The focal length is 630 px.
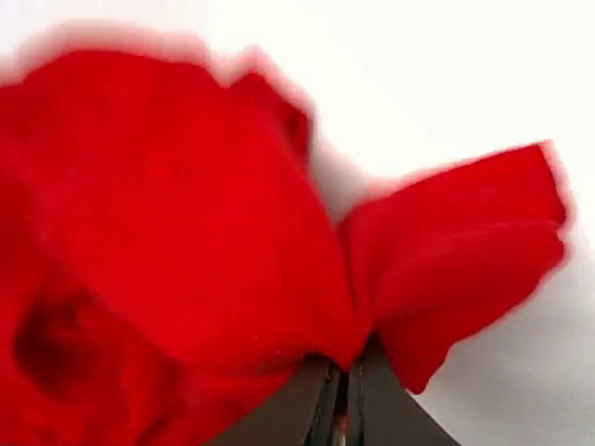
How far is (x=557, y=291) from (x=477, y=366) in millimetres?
47

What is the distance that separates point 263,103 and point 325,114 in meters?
0.03

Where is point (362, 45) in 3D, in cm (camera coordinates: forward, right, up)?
(27.7, 2.9, 7.7)

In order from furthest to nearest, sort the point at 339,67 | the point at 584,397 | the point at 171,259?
the point at 339,67 > the point at 584,397 > the point at 171,259

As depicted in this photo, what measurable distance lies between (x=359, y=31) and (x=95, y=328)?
166 mm

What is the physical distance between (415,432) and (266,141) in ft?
0.52

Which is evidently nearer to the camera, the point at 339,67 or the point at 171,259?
the point at 171,259

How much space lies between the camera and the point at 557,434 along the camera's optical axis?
25.1 centimetres

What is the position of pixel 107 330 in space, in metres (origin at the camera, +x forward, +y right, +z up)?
(0.258, -0.075, -0.043)

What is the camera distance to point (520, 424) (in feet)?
0.84

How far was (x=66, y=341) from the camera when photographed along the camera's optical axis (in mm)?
262

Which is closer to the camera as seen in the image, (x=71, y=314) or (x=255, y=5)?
(x=71, y=314)

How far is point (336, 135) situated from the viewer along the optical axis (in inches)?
11.05

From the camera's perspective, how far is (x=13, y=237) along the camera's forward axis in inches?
10.04

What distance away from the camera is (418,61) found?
27.0 centimetres

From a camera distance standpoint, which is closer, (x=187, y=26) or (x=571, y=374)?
(x=571, y=374)

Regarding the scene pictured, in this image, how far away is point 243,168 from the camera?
0.725 ft

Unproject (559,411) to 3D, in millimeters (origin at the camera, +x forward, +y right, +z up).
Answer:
(251, 111, -80)

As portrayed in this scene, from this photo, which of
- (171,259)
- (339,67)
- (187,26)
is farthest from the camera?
(187,26)

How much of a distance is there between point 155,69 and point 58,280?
0.301 ft

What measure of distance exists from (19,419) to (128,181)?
12.6 centimetres

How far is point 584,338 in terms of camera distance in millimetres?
248

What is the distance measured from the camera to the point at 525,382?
255mm
